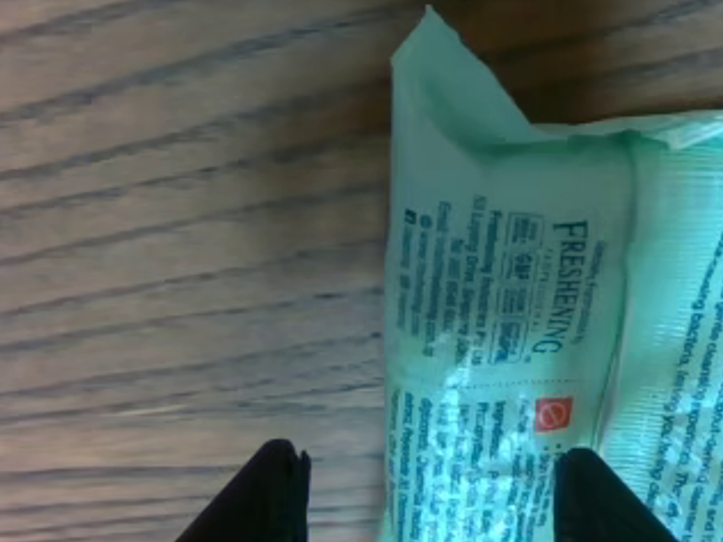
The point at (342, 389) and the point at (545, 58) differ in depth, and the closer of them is the point at (545, 58).
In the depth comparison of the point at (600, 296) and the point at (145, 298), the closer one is the point at (600, 296).
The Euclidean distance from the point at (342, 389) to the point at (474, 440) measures 0.037m.
